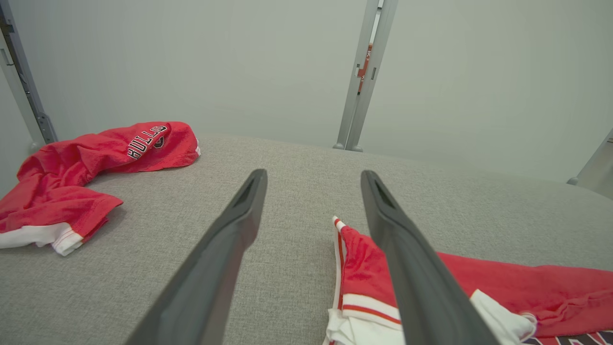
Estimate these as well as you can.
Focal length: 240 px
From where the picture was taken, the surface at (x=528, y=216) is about 13.8 inches away.
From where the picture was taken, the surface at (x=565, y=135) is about 31.8 inches away.
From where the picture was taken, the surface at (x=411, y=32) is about 25.8 inches away.
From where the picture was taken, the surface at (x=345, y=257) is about 8.2 inches away.
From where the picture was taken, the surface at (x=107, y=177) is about 12.4 inches away.
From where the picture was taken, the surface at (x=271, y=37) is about 25.9 inches away.
